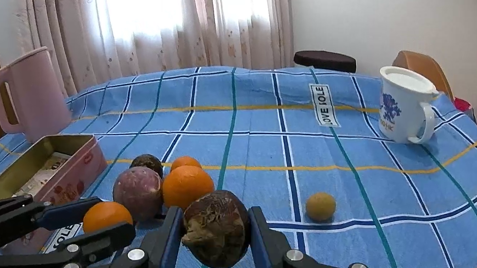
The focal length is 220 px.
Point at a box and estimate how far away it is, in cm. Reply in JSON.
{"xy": [85, 165], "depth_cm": 24.5}
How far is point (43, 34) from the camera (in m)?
0.683
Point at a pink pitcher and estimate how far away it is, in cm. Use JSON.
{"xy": [40, 109], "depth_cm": 39.2}
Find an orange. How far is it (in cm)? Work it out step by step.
Pixel: (185, 184)
Opposite edges: (164, 199), (205, 172)
Span in the image = sqrt((205 - 164)^2 + (199 - 172)^2) = 49 px
Actual span: about 4.3 cm
Depth = focal length * actual span / span in the image = 220 * 4.3 / 49 = 19.3 cm
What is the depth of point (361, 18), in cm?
152.2
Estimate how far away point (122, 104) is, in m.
0.449
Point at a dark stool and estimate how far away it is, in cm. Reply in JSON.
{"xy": [319, 59], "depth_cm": 164.8}
